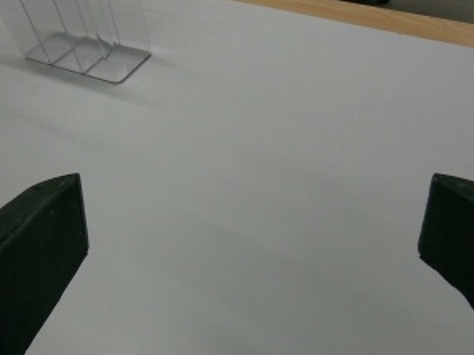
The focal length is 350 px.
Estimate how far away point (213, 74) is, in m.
0.325
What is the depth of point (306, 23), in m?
0.379
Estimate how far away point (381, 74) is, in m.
0.314
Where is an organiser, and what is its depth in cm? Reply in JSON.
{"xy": [71, 11], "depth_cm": 27.6}
